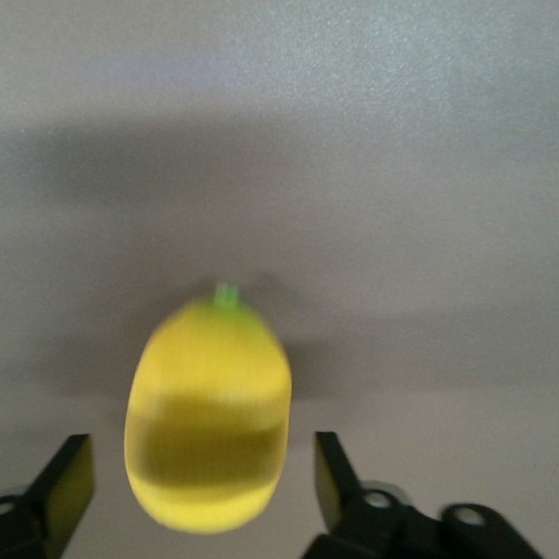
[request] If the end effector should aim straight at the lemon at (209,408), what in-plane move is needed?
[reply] Go 3 millimeters to the right and 19 millimeters up.
